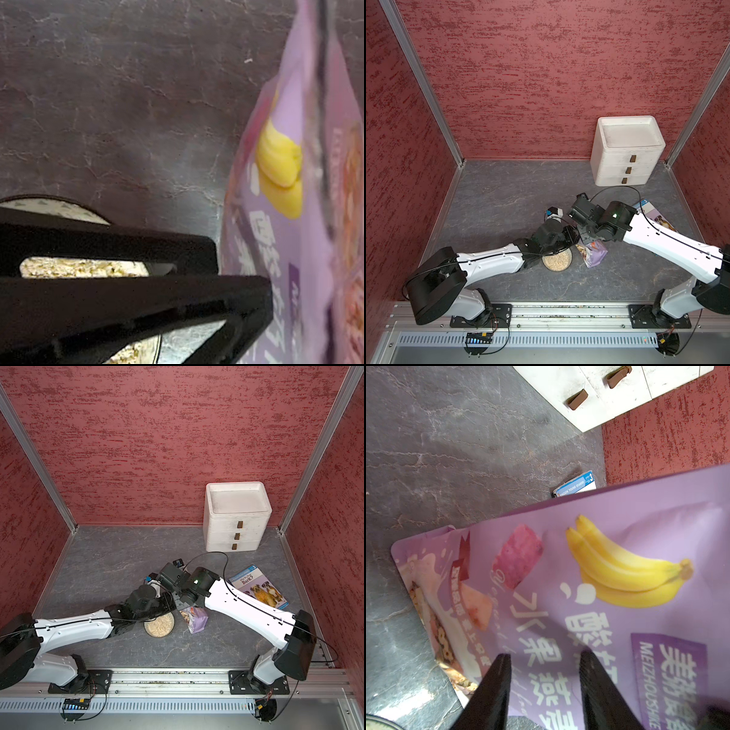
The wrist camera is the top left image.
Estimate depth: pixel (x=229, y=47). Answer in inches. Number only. 11
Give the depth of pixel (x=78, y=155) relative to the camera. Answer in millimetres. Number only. 299
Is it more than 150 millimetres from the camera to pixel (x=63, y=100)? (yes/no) yes
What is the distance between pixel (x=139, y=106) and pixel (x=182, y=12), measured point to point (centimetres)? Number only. 6
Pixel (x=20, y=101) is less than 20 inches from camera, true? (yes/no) yes
